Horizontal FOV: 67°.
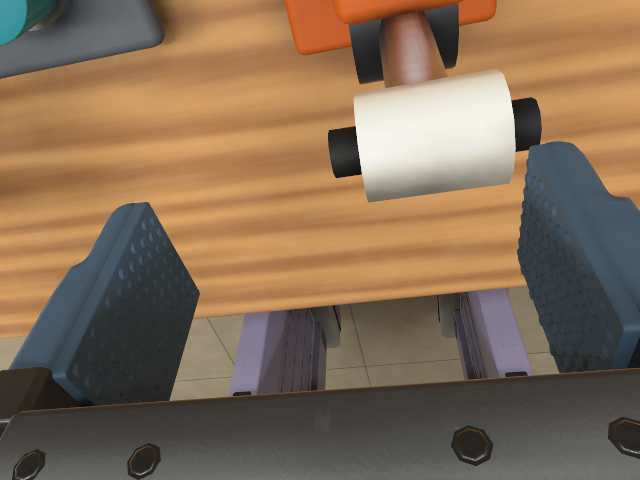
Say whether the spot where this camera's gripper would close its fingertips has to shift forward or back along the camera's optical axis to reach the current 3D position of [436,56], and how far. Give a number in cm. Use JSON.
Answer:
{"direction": "forward", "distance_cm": 4.9}

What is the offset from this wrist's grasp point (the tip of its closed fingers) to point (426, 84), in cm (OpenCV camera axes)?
(2.7, -4.5, 1.6)

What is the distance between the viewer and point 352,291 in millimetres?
645

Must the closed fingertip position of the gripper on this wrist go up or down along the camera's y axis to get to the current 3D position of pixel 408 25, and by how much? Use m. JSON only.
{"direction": "up", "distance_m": 0.086}

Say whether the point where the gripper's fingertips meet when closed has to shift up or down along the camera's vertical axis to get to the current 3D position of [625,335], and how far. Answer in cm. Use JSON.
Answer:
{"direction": "down", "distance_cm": 1.7}

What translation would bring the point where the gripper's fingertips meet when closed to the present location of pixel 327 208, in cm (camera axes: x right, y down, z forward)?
(0.3, -3.3, 41.9)

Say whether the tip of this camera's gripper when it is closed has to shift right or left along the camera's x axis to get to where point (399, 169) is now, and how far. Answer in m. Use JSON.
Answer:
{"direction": "right", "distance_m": 0.018}

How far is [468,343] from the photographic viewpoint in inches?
57.58

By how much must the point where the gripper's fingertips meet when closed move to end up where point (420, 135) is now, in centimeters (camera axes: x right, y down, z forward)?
(2.4, -2.7, 0.7)

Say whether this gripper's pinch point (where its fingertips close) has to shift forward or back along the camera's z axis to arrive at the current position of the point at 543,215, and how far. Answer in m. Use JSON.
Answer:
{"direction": "back", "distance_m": 0.026}

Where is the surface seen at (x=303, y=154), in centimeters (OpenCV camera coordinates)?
(-1.7, -8.9, 50.2)

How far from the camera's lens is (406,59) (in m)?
0.176

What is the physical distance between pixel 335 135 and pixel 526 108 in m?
0.058

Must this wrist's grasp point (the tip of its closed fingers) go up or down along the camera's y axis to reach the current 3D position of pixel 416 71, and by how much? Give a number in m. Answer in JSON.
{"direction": "up", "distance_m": 0.056}

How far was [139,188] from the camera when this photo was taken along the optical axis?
541 mm

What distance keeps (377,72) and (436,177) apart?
0.122 metres

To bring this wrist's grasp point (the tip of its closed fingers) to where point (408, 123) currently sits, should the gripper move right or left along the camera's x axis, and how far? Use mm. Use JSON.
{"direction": "right", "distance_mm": 20}

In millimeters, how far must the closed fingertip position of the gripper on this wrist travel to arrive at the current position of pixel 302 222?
436

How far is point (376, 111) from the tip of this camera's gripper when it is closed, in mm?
39
